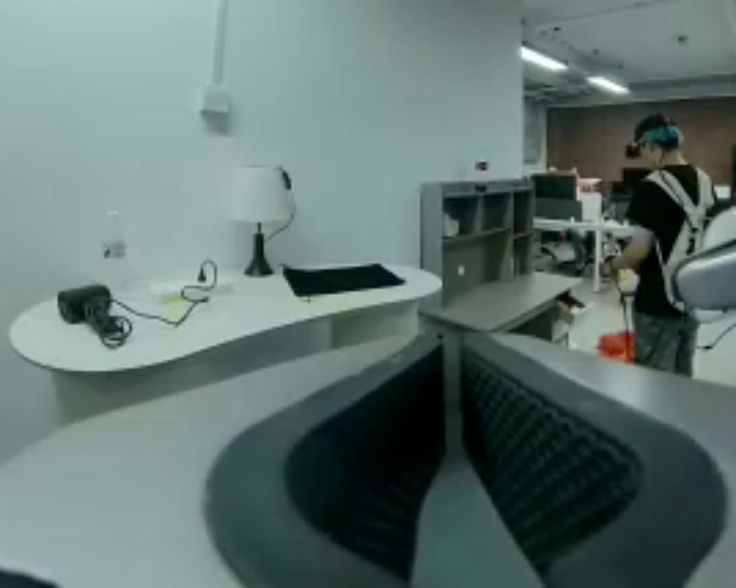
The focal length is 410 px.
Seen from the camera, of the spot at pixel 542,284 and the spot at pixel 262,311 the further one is the spot at pixel 542,284.
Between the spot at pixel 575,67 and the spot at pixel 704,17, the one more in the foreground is the spot at pixel 704,17.
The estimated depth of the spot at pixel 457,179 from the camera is 208 cm.
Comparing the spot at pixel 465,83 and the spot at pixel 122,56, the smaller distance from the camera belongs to the spot at pixel 122,56.
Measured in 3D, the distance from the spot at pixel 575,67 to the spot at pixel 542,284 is 283 cm.
